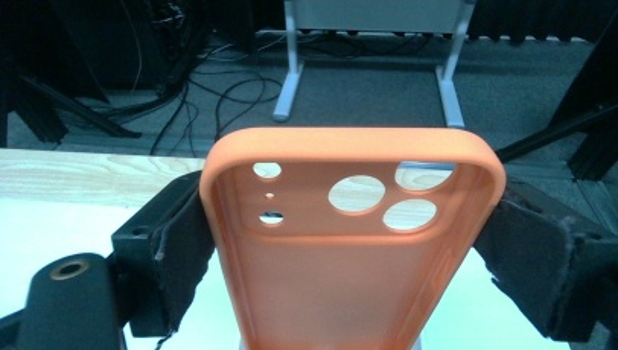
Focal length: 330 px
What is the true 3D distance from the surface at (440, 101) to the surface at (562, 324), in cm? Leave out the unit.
163.8
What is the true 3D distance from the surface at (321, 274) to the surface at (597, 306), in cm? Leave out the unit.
6.5
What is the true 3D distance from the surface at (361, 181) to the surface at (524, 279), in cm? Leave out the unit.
31.6
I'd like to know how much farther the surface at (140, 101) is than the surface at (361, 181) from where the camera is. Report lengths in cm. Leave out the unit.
119.3
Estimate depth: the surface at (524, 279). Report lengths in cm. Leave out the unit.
7.4
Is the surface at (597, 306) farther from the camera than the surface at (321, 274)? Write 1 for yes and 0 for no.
0
